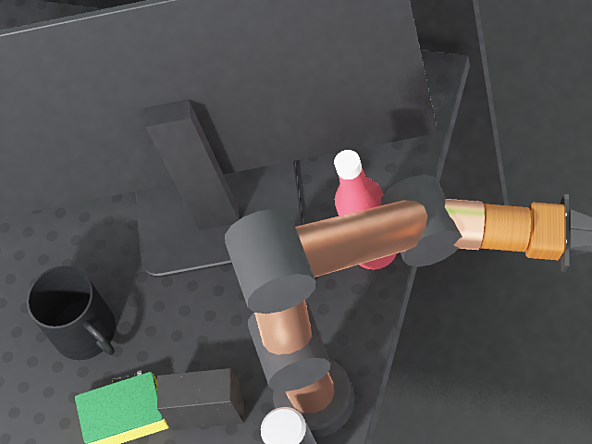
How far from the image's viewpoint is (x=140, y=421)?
2018mm

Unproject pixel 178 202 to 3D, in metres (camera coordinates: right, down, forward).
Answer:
(-0.156, -0.027, 2.182)

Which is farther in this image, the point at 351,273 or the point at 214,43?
the point at 351,273

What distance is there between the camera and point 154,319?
2.119m

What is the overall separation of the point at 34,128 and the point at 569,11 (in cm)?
130.1

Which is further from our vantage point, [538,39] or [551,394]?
[538,39]

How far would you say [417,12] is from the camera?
2200mm

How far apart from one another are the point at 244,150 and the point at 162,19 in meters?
0.301

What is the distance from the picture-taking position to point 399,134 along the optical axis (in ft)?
6.729

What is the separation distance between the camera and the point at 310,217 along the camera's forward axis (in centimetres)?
214.6

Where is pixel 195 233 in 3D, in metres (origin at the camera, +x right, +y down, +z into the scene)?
(-0.132, 0.015, 2.155)

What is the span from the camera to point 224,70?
1884 millimetres

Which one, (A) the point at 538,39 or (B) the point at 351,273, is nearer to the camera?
(B) the point at 351,273

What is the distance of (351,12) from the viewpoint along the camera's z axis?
1812 millimetres

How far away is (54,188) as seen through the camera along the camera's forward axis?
2072 millimetres

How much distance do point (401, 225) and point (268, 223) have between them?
226 millimetres

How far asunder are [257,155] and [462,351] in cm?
75.3
